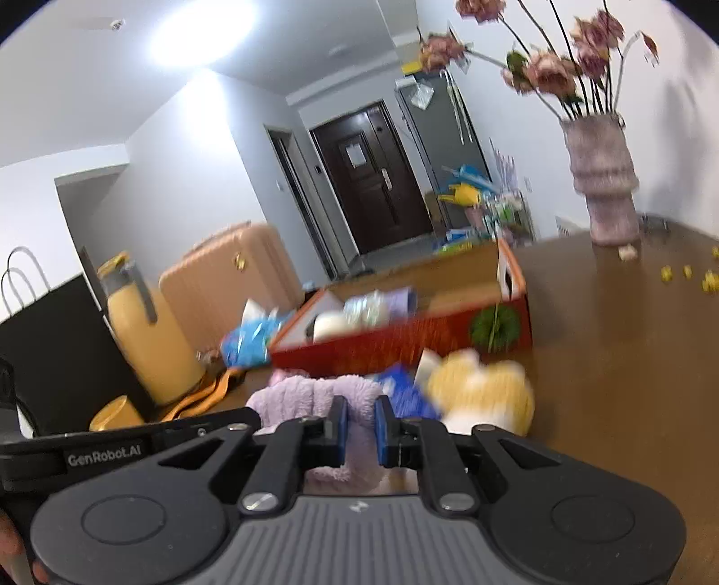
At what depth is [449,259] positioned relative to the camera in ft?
1.736

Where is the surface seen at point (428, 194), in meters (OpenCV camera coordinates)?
(0.882, -1.704, 4.090)

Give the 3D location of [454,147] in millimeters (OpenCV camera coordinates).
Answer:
(834, -1587, 2619)

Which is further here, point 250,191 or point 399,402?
point 250,191

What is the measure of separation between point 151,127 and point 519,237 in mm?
3558

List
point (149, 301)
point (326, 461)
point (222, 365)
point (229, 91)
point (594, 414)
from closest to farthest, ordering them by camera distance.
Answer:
point (326, 461) < point (594, 414) < point (149, 301) < point (222, 365) < point (229, 91)

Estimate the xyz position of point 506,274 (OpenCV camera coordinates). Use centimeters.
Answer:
(20.1, -7.0, 42.9)

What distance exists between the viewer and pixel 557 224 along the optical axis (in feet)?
4.381

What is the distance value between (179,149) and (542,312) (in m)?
3.412

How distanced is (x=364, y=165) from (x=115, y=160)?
130.95 inches

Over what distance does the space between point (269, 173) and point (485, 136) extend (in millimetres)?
2062

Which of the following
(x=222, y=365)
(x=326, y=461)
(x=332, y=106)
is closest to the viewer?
(x=326, y=461)

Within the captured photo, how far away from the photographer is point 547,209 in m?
1.431

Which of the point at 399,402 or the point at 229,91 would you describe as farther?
the point at 229,91

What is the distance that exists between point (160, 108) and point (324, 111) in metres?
2.461

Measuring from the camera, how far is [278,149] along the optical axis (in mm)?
3460

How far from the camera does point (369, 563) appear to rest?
3.9 cm

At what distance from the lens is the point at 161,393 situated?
58.2 cm

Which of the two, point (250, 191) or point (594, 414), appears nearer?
point (594, 414)

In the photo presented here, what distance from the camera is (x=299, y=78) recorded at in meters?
3.387

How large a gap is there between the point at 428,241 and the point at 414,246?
206 millimetres

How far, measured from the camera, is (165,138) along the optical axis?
99.91 inches

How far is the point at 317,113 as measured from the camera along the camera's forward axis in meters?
4.155
